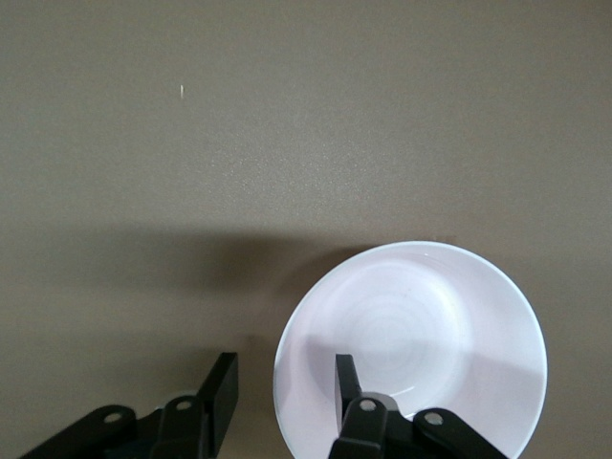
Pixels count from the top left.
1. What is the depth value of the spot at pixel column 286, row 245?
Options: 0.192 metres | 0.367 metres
0.192 metres
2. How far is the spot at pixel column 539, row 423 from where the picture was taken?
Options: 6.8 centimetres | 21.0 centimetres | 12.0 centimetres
21.0 centimetres
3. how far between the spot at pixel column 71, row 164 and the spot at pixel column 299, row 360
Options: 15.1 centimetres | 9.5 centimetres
15.1 centimetres
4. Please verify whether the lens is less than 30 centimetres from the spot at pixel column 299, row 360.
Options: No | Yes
Yes
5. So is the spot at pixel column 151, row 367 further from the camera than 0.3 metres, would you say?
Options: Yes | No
No
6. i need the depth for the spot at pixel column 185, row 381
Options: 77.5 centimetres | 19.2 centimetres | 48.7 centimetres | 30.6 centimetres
19.2 centimetres
